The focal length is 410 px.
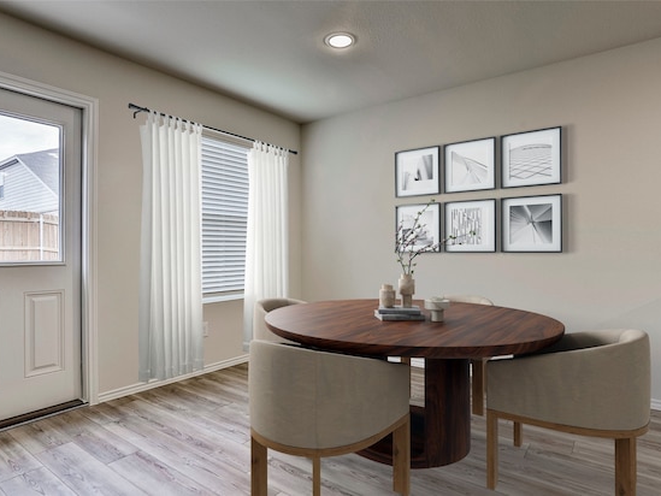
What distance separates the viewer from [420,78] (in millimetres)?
3452

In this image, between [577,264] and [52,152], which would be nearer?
[52,152]

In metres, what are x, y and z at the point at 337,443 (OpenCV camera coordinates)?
(0.02, 0.72, 1.53)

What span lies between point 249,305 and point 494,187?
2.39 meters

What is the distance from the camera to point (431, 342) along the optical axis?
160 centimetres

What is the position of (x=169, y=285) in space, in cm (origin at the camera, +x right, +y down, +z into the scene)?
(-125, 29, 315)

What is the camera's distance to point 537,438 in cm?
237

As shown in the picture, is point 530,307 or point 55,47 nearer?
point 55,47

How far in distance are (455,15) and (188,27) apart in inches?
64.7

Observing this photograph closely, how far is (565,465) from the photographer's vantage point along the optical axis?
210 cm

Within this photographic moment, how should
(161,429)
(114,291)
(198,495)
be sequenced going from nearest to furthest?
(198,495) → (161,429) → (114,291)

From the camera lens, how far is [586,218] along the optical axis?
311 cm

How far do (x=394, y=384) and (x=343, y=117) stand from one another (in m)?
3.24

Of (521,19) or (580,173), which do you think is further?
(580,173)

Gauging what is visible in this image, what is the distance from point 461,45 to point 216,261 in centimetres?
262

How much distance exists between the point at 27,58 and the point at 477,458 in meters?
3.48

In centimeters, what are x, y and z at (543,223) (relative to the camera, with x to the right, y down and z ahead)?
(163, -19, 324)

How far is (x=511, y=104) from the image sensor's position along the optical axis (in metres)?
3.40

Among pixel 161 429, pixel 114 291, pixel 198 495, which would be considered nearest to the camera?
pixel 198 495

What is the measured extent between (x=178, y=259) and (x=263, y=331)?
1.08m

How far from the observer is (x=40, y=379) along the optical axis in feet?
8.50

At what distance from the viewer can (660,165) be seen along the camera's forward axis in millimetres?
2877

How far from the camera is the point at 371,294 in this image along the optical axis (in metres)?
4.08
